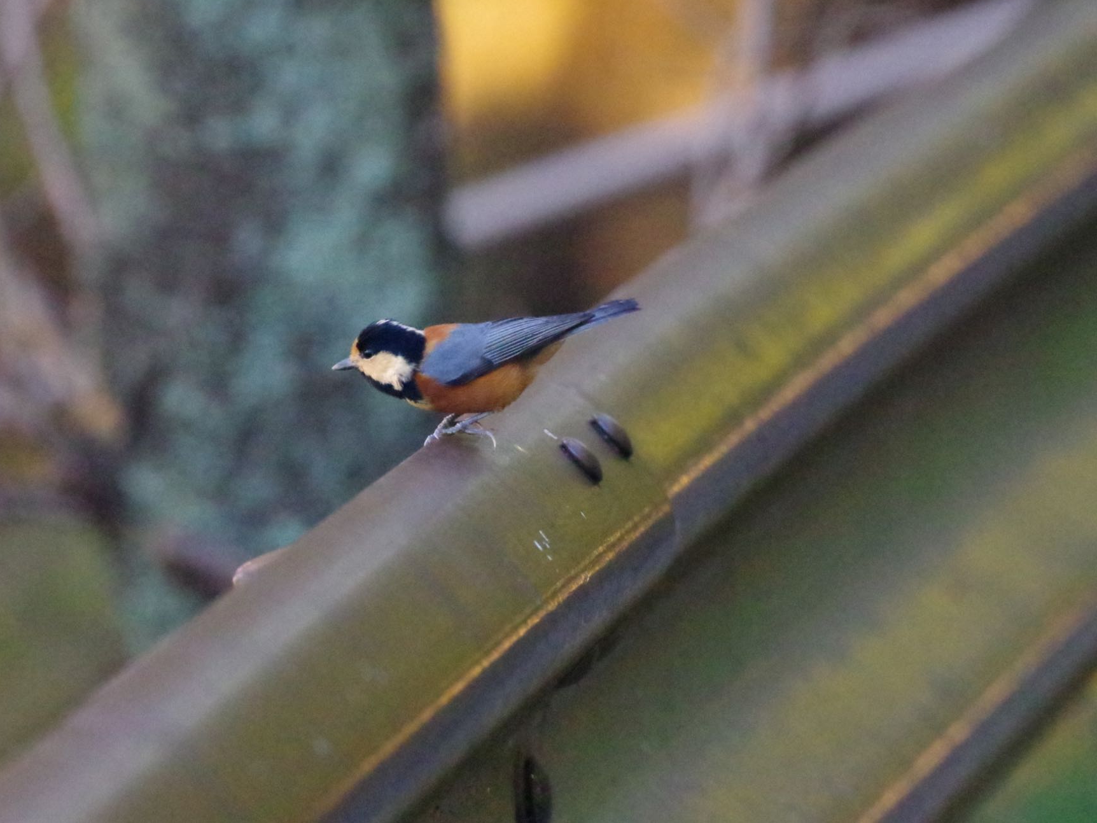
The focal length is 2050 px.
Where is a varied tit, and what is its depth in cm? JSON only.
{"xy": [465, 361], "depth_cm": 84.3}
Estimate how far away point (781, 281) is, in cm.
85.3
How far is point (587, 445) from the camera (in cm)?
76.6
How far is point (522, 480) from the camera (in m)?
0.741
